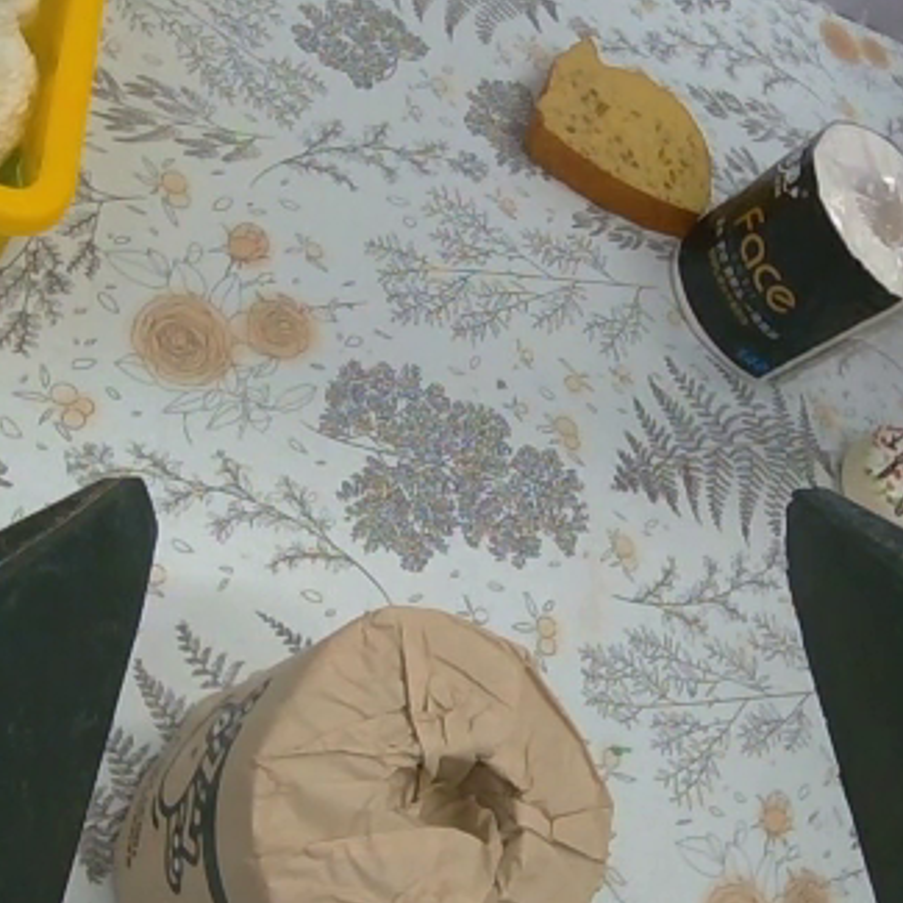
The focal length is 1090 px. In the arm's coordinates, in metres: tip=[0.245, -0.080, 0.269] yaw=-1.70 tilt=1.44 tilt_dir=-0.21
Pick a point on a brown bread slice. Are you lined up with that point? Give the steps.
Brown bread slice: at (612, 131)
Where the gripper would land, going straight down: (41, 789)
Offset right in the picture ≈ 0.210 m
Offset up in the picture ≈ 0.342 m
Picture right, in the arm's axes = (cos(yaw), sin(yaw)) = (cos(-1.70), sin(-1.70)) = (-0.129, -0.992)
Picture up, in the arm's axes = (-sin(yaw), cos(yaw)) = (0.992, -0.129)
Move = offset right * picture right + offset up * picture up = 0.210 * (-0.129, -0.992) + 0.342 * (0.992, -0.129) = (0.312, -0.252) m
Goal = tip + move = (0.245, -0.080) + (0.312, -0.252) = (0.557, -0.332) m
Length of the move = sqrt(0.312^2 + (-0.252)^2) = 0.401 m
Lined up (within 0.02 m)? 0.401 >= 0.02, so no
